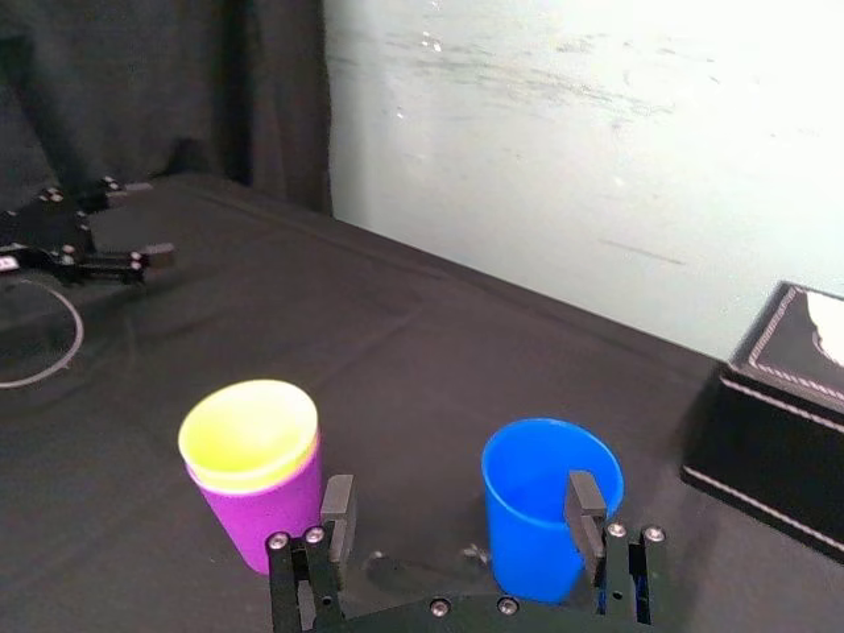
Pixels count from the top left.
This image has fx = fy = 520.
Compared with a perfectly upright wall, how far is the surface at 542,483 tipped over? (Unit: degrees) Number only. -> 4
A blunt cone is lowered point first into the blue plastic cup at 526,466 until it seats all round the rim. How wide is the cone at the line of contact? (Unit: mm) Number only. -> 59
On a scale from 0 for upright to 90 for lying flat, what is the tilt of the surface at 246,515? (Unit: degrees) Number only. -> 7
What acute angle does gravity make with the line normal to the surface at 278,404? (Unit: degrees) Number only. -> 75
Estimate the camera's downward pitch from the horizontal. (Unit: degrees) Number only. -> 33
